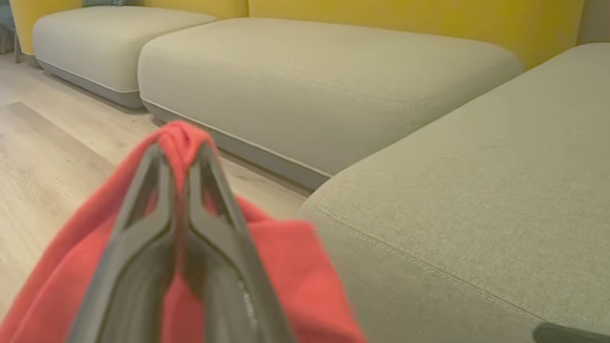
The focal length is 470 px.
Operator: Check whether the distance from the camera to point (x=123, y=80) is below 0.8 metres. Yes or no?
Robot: no
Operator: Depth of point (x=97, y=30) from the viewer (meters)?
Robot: 1.92
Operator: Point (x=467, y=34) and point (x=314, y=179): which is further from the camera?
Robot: point (x=467, y=34)
